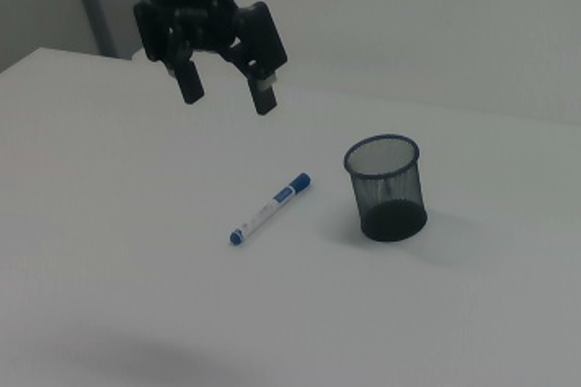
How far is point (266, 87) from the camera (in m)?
0.885
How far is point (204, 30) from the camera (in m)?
0.861
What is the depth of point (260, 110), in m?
0.894
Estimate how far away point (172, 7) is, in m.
0.840
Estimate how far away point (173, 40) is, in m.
0.894
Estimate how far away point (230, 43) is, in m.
0.882
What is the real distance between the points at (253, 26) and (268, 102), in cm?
7.8
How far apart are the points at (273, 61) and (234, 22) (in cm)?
4.7
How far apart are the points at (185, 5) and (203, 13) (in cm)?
2.7
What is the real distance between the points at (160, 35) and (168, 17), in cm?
4.0
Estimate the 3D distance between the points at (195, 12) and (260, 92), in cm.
8.9
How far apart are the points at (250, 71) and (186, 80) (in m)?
0.099
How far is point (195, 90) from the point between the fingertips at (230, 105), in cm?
4.5
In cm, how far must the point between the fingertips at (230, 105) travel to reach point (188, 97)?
4.5
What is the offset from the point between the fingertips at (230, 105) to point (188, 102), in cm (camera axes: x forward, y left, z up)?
1.4, 4.3, 0.4
